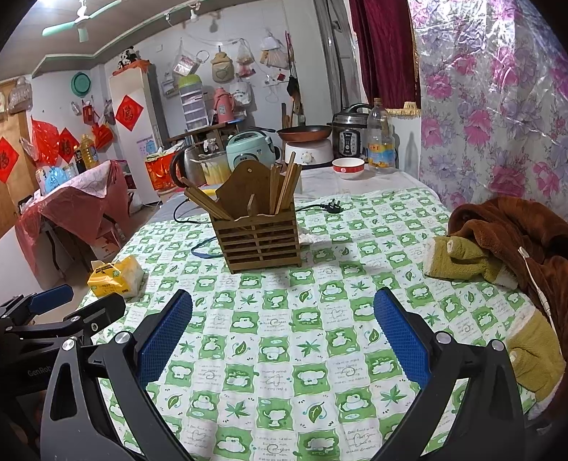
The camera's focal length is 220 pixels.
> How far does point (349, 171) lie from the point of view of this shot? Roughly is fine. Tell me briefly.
74 cm.
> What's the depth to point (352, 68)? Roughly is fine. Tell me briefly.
187 cm, roughly.
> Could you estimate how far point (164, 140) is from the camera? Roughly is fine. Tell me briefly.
Looks like 218 cm.
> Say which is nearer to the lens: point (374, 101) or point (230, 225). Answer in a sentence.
Point (230, 225) sits closer.
